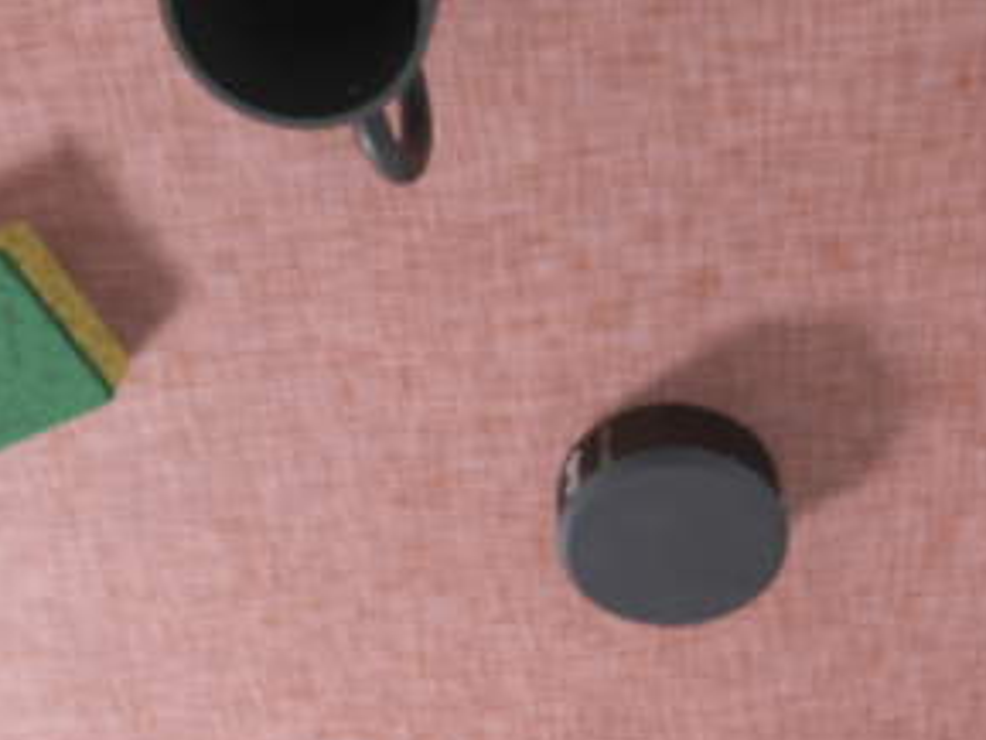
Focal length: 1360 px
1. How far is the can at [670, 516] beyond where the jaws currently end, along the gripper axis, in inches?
Approx. 11.8 inches
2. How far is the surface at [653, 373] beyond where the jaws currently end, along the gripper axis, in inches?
Approx. 13.2 inches
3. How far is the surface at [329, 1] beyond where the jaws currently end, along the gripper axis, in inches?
Approx. 12.6 inches
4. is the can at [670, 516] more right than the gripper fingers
Yes
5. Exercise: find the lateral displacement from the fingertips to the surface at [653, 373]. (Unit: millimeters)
Right by 50 millimeters
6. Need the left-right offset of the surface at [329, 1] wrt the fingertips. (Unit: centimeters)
Left by 5.6 centimeters
